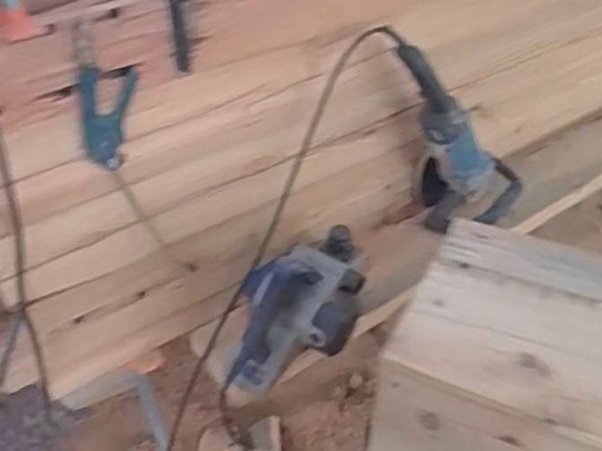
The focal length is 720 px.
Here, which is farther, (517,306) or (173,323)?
(173,323)

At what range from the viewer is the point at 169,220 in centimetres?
109.1

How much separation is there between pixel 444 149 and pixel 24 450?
90.3cm

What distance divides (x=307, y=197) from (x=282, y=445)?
626 mm

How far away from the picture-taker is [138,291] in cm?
112.1

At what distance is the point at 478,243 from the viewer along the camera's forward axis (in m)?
0.83

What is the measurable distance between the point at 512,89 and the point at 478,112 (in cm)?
10.5

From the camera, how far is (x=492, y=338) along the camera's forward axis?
0.74 metres

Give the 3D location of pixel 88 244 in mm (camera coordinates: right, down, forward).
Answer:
(-299, 27, 1023)

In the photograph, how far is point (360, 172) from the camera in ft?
4.22

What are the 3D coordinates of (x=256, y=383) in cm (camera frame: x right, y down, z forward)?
(-6.7, 23.8, 108.0)

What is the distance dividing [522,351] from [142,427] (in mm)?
1083

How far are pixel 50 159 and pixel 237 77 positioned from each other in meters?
0.28

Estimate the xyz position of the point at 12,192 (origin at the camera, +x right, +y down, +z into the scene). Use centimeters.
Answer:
(-36.5, -4.2, 92.3)

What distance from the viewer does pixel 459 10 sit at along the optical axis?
48.32 inches

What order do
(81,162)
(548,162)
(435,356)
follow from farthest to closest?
1. (548,162)
2. (81,162)
3. (435,356)

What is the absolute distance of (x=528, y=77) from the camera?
1457mm

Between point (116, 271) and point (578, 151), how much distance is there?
100.6cm

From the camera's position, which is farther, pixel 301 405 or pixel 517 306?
pixel 301 405

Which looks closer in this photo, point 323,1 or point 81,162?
point 81,162

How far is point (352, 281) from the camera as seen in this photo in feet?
3.73

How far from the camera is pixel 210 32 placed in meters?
0.97

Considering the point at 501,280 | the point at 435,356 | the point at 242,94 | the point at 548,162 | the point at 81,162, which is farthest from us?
the point at 548,162
